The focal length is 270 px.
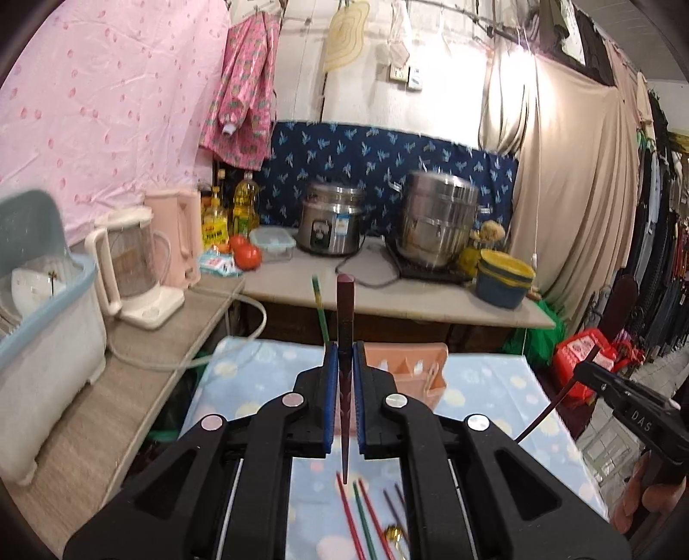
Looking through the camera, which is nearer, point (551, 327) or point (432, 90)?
point (551, 327)

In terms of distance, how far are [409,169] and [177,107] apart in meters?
1.00

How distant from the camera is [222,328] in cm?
70.1

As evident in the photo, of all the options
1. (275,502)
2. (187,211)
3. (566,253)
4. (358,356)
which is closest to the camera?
(275,502)

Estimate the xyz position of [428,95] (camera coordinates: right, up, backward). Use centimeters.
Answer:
(41.2, 90.8, -103.3)

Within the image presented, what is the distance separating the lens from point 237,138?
958 mm

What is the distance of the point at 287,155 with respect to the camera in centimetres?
108.2

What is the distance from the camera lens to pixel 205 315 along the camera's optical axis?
511 mm

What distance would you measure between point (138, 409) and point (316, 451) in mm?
386

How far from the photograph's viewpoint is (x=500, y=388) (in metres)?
0.48

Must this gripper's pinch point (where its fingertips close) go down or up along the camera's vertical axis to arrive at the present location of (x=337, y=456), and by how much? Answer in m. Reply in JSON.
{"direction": "down", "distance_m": 0.233}

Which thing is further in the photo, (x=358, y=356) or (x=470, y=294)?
(x=470, y=294)

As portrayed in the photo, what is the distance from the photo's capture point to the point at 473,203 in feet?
2.65

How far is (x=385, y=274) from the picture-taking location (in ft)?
3.01

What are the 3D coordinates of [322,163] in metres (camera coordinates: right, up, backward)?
(-0.098, 0.515, -1.095)

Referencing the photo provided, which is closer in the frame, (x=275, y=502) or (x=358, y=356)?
(x=275, y=502)

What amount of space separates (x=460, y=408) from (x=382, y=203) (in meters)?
0.96

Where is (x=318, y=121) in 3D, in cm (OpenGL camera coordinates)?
(-11.5, 69.1, -101.0)

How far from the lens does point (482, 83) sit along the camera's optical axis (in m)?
0.97

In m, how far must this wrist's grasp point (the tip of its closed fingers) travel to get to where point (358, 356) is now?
0.02

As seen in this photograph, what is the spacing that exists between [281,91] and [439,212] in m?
0.96

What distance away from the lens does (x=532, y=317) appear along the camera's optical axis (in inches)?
30.24

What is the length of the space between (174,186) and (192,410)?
0.84 m

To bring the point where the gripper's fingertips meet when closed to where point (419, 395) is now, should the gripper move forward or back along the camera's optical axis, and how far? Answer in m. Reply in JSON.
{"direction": "forward", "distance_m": 0.211}

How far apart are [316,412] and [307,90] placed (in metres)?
1.36

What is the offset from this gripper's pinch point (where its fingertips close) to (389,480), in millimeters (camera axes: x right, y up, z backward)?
(65, -257, -171)

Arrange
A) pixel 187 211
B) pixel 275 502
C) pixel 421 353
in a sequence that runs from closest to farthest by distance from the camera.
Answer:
1. pixel 275 502
2. pixel 421 353
3. pixel 187 211
